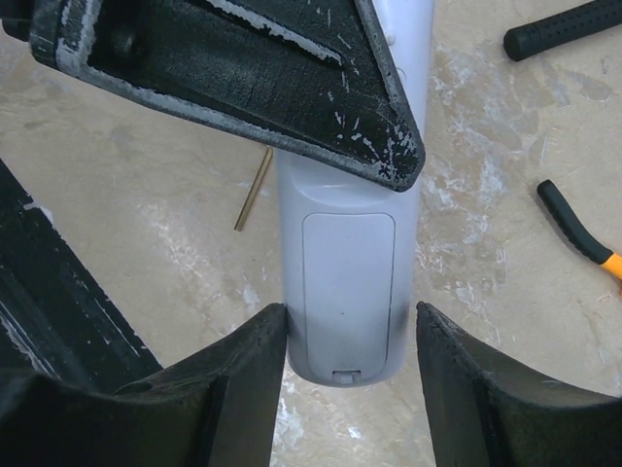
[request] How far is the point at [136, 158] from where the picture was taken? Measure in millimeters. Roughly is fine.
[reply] Maybe 287mm.
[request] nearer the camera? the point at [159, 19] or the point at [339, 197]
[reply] The point at [159, 19].
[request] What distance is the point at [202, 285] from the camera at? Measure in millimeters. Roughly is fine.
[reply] It's 280mm away.
